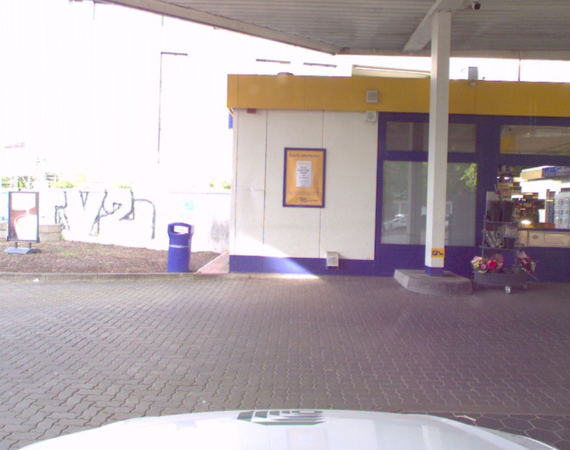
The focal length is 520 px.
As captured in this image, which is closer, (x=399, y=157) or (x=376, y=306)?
(x=376, y=306)

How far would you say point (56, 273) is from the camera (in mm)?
9842

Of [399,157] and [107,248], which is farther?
[107,248]

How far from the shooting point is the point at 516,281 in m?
8.22

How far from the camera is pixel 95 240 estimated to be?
17491mm

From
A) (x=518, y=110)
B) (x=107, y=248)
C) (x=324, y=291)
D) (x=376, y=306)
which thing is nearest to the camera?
(x=376, y=306)

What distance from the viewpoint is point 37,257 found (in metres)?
11.7

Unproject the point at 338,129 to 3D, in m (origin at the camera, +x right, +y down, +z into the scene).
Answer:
(0.96, -1.69, 9.32)

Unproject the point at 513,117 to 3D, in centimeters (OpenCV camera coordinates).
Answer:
(405, -189, 929)

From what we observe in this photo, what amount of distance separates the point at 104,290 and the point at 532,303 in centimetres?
661

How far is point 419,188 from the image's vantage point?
943cm

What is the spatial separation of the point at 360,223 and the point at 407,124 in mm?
1943

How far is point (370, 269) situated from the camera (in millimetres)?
9437

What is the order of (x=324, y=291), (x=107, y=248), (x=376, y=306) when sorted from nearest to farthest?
1. (x=376, y=306)
2. (x=324, y=291)
3. (x=107, y=248)

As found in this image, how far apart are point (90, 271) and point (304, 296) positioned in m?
4.50

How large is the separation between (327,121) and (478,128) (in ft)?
8.79

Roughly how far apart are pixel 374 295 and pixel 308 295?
1.01 m

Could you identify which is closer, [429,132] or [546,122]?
[429,132]

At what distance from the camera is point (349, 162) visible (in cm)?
935

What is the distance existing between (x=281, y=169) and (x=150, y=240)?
773 centimetres

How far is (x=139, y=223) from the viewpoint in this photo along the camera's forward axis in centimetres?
1609

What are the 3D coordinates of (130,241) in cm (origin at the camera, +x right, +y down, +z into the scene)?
(-490, 50, 1639)

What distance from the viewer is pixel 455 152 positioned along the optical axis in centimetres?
932
